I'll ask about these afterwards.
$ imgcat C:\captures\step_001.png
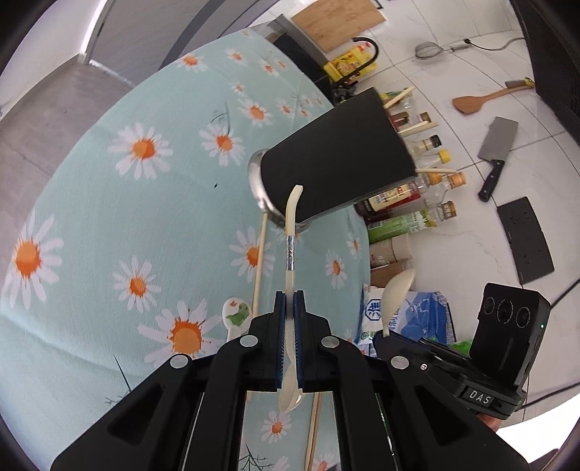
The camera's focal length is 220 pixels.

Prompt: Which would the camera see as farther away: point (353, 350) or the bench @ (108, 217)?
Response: The bench @ (108, 217).

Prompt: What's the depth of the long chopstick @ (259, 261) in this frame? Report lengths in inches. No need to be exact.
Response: 9 in.

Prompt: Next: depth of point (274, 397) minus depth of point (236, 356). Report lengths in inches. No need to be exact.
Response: 4 in.

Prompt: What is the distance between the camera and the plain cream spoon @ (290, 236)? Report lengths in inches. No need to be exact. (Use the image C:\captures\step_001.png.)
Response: 6 in.

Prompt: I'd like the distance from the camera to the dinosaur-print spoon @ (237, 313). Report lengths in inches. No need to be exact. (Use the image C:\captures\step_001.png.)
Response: 7 in.

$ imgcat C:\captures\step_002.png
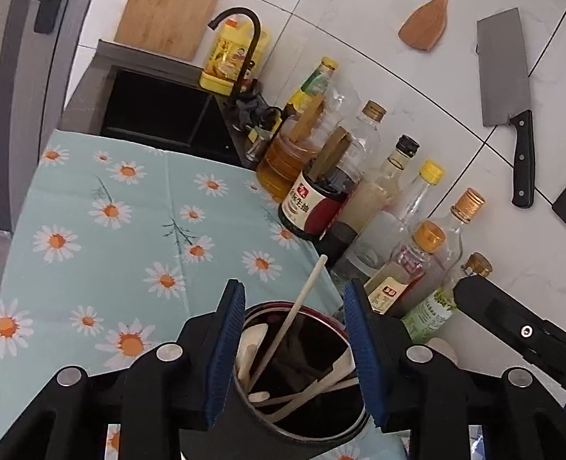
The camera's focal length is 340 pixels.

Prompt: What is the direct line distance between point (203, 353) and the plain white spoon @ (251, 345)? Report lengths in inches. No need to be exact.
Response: 5 in.

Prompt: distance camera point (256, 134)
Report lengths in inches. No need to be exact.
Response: 31 in.

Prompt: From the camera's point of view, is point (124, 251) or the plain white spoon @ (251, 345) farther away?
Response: Point (124, 251).

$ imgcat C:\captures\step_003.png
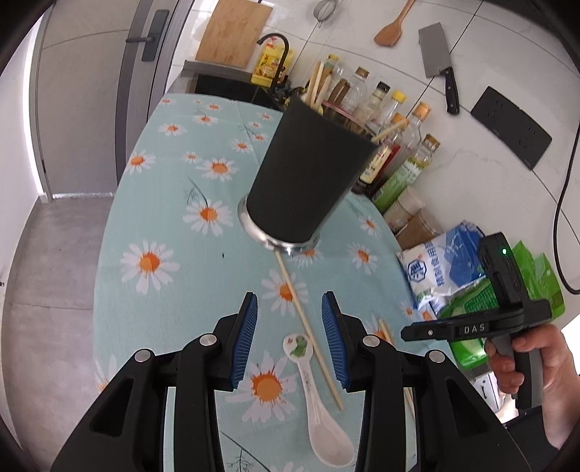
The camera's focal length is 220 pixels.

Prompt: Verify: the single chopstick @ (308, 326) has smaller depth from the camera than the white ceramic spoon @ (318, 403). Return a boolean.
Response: False

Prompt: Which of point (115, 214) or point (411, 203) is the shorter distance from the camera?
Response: Point (115, 214).

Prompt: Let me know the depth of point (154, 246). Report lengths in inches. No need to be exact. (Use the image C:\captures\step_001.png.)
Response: 6 in.

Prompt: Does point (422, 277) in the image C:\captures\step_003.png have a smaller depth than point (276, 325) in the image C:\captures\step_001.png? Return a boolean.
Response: False

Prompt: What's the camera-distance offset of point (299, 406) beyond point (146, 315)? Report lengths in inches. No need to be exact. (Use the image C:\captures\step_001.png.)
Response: 3 in.

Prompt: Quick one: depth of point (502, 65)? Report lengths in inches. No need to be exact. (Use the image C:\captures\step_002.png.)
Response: 15 in.

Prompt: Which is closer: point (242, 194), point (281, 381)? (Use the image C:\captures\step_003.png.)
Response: Point (281, 381).

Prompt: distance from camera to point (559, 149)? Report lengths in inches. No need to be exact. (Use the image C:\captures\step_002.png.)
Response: 12 in.

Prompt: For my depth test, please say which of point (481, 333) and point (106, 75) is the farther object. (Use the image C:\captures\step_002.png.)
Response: Point (106, 75).

